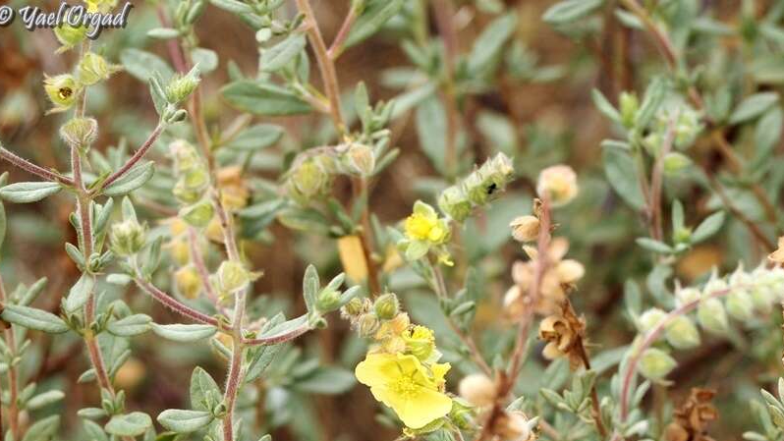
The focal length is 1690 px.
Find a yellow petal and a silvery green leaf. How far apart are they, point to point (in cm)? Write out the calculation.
Yellow petal: at (421, 409), depth ≈ 24.2 cm
Silvery green leaf: at (33, 319), depth ≈ 25.9 cm
Gap across the image ≈ 6.2 cm
Depth gap = 25.9 - 24.2 = 1.7 cm
Distance = sqrt(gap across the image^2 + depth gap^2) = sqrt(6.2^2 + 1.7^2) = 6.4 cm
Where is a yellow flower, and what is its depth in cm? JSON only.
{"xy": [406, 387], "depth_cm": 24.4}
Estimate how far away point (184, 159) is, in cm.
26.5
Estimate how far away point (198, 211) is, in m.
0.262
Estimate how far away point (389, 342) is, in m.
0.244
